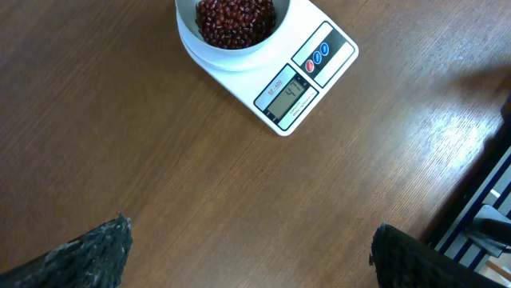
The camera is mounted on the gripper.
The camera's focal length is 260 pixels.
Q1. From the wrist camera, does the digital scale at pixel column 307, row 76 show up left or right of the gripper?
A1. right

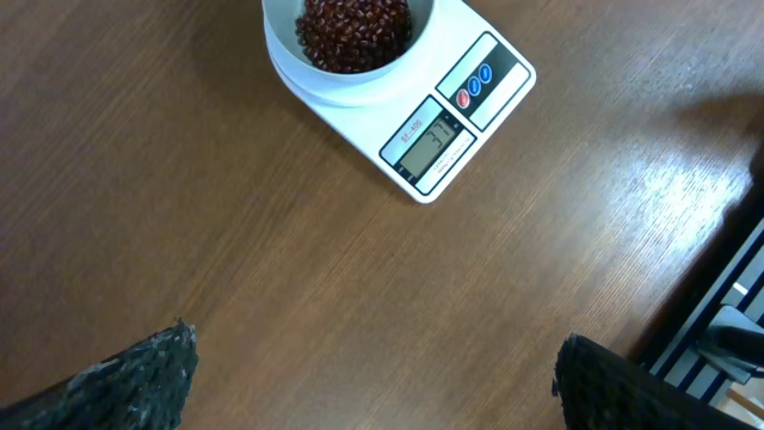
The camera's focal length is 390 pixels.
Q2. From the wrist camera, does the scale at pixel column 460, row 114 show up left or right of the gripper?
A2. right

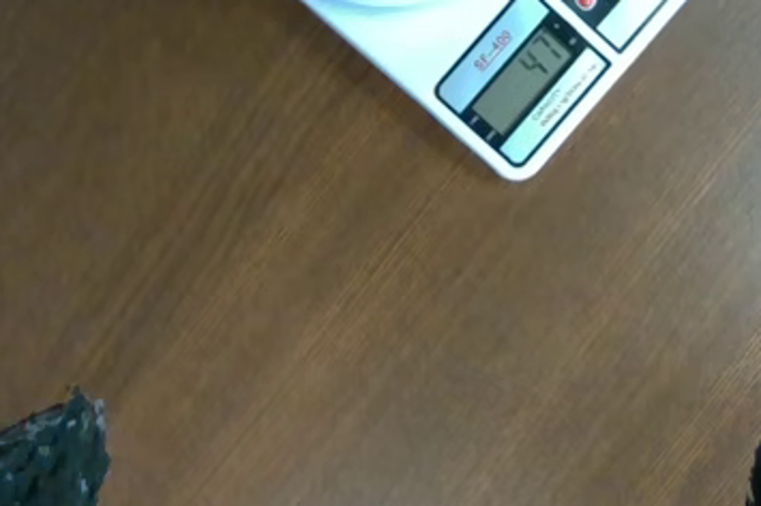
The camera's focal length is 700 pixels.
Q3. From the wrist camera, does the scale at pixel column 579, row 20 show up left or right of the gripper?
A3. right

